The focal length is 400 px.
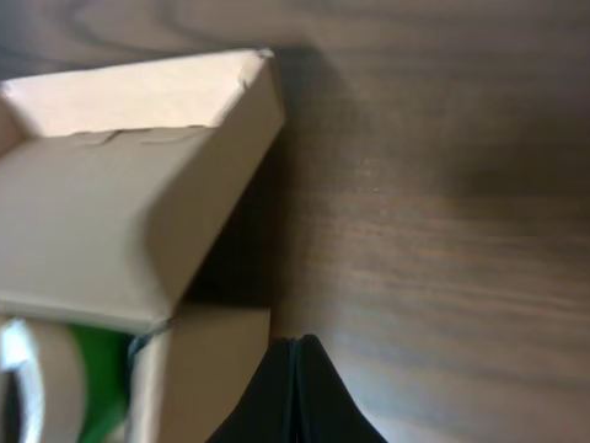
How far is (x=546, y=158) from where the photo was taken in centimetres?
19.5

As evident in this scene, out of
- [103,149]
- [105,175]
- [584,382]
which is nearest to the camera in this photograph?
[584,382]

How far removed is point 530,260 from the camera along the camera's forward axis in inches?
7.50

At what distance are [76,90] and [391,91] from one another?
0.189 metres

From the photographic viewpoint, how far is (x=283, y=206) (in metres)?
0.232

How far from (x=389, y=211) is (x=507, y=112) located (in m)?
0.078

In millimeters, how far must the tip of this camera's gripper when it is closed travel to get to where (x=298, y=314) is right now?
127

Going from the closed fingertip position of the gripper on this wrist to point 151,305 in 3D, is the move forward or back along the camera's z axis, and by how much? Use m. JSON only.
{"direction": "forward", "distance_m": 0.037}

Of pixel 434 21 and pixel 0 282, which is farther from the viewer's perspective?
pixel 434 21

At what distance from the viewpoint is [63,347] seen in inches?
7.35

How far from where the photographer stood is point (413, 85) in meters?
0.220

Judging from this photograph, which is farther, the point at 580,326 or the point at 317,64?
the point at 317,64

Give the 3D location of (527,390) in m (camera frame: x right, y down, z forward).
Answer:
(0.108, 0.079, 0.183)

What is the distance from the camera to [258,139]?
0.645 ft

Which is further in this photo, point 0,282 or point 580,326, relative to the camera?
point 580,326

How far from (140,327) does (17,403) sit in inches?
3.50

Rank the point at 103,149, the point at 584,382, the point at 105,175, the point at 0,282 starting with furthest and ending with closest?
1. the point at 103,149
2. the point at 105,175
3. the point at 584,382
4. the point at 0,282

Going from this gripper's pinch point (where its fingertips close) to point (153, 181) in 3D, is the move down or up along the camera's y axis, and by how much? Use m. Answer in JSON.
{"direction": "up", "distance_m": 0.054}

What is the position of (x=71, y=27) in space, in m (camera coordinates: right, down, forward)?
(-0.170, -0.148, 0.302)

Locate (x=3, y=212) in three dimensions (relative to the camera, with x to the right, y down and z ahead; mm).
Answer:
(-147, -5, 201)

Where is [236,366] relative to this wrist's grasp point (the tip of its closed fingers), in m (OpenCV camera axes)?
(-0.027, 0.032, 0.088)

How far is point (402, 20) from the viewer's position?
0.226 meters

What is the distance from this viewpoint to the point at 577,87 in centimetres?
19.5

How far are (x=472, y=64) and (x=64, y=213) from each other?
0.221 meters

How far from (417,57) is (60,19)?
272 millimetres

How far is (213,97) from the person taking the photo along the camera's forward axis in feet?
0.731

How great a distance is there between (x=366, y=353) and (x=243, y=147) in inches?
4.80
